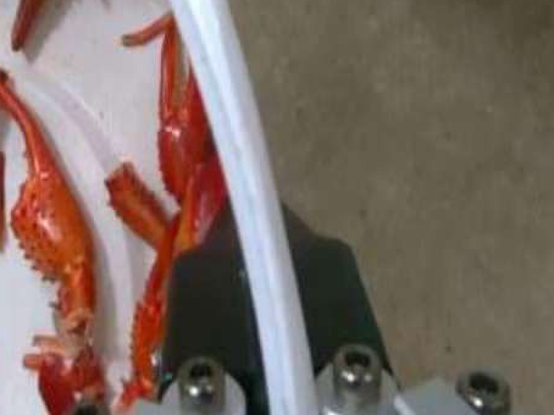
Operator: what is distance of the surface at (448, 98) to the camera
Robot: 763 mm
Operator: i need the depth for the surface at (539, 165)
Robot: 733 mm
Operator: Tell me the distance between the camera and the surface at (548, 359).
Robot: 721 mm
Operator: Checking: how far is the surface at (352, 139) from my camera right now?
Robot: 790 mm
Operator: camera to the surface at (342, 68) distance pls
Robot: 799 mm
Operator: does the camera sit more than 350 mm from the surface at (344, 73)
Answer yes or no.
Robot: Yes
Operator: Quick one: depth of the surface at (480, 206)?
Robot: 747 mm
